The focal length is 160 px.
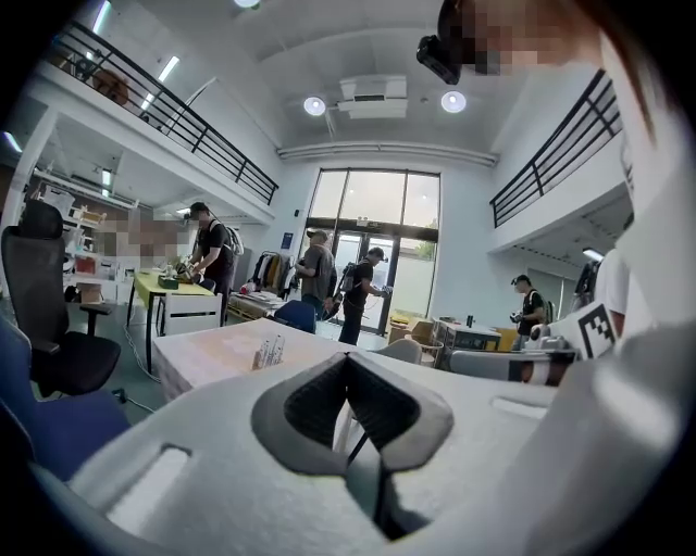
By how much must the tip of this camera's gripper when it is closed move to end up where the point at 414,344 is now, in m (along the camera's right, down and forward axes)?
(0.437, 0.416, 0.878)

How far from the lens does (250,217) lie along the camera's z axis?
13.340ft

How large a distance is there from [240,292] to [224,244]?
6.184 feet

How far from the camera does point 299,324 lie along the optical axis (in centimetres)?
147.1

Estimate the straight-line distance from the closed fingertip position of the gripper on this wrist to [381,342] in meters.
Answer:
3.691

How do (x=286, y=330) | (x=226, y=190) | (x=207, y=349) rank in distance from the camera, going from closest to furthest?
(x=207, y=349), (x=286, y=330), (x=226, y=190)

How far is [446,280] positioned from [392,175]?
3.144 meters

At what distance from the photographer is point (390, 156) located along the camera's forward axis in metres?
3.825

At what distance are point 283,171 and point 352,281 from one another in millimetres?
4793

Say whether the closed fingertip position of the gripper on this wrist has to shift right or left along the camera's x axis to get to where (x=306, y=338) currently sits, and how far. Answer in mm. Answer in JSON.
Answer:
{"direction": "left", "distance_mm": 243}

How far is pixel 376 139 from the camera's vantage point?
12.010 ft

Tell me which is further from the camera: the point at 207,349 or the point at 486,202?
the point at 486,202

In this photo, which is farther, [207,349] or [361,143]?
[361,143]

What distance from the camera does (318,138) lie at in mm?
4139

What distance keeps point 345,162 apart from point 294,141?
2037 mm

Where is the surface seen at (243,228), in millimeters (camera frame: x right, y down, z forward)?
(-3384, -1478, 4711)

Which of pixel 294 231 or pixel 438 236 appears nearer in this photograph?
pixel 438 236

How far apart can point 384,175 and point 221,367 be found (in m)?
5.032

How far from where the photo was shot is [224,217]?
4.755 m

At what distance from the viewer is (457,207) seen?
3371 millimetres

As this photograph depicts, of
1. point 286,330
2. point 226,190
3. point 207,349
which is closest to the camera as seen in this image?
point 207,349

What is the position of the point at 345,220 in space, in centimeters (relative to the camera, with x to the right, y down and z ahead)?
(-5.4, -138.3, 414.8)

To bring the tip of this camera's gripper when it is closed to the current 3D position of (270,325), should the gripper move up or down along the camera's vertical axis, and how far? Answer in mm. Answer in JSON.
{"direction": "down", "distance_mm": 270}

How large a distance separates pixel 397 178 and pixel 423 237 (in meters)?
1.827

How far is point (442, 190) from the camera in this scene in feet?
11.472

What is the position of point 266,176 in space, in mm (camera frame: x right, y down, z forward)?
(-2281, -2779, 3989)

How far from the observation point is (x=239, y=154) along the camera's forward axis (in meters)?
2.966
